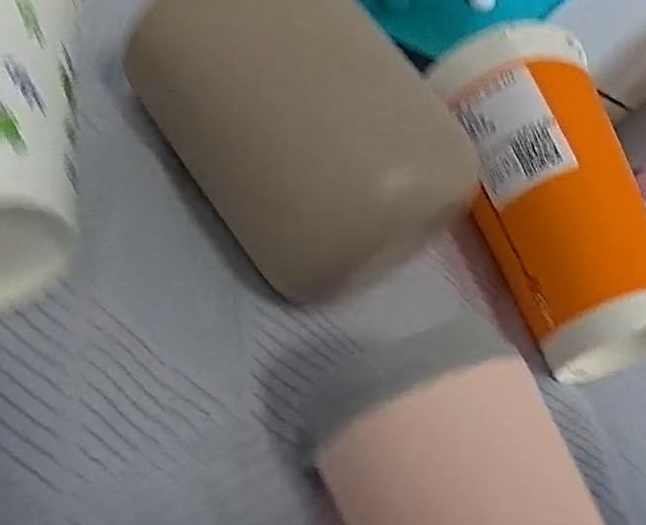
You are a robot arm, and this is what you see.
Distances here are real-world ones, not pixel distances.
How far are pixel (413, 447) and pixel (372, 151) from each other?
7.8 cm

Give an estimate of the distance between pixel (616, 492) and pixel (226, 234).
17.0 cm

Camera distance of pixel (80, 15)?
25.5 cm

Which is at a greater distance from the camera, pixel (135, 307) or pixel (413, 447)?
pixel (135, 307)

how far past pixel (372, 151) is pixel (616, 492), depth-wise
6.2 cm

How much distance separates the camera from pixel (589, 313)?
24.8 cm

